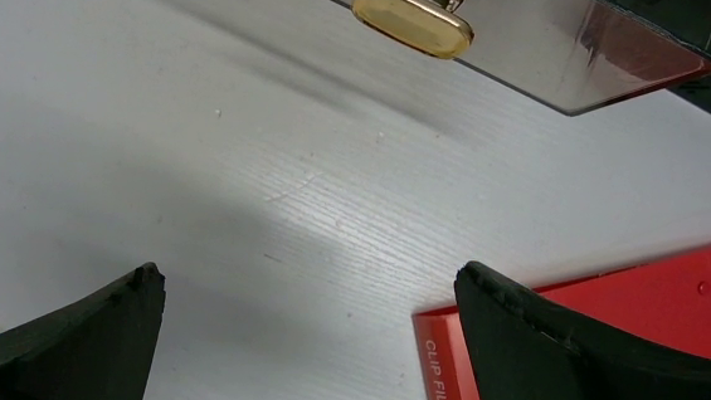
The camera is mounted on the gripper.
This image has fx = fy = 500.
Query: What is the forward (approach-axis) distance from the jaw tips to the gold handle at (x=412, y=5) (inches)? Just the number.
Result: 2.2
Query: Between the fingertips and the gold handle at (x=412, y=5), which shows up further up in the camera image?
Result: the gold handle at (x=412, y=5)
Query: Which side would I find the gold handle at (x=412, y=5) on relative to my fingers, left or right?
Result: right
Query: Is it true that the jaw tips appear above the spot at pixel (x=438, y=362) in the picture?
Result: yes
